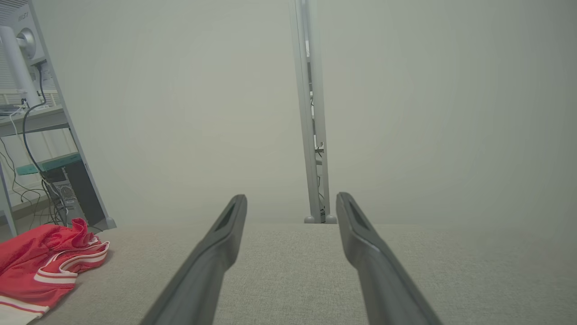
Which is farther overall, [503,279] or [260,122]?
[260,122]

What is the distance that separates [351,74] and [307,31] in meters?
0.176

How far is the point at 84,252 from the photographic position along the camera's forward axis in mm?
410

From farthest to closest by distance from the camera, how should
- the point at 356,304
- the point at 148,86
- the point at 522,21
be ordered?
1. the point at 148,86
2. the point at 522,21
3. the point at 356,304

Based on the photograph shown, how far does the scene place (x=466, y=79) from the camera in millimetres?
561

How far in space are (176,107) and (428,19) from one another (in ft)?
2.568

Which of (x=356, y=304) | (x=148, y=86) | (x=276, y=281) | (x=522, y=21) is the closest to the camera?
(x=356, y=304)

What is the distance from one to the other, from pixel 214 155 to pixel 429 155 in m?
0.680

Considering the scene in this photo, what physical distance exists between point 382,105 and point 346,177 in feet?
0.781

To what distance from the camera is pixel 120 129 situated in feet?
2.643

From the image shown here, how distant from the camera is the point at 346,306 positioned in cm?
26.3

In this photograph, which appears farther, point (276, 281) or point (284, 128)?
point (284, 128)

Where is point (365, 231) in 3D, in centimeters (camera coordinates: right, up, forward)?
(2.7, -2.5, 7.8)

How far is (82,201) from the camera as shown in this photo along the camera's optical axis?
3.675ft

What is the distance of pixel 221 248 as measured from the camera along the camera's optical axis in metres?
0.076

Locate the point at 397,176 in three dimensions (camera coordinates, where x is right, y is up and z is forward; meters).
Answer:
(0.330, -0.045, 0.667)

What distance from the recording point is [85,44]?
70.6 centimetres

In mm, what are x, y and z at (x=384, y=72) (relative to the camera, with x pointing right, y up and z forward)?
(267, 245, 607)

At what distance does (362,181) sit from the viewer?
697 millimetres

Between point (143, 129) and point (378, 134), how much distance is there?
80.6 cm

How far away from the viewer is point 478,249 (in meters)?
0.341

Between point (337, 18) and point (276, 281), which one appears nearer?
point (276, 281)

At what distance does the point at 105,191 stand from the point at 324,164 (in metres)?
0.911
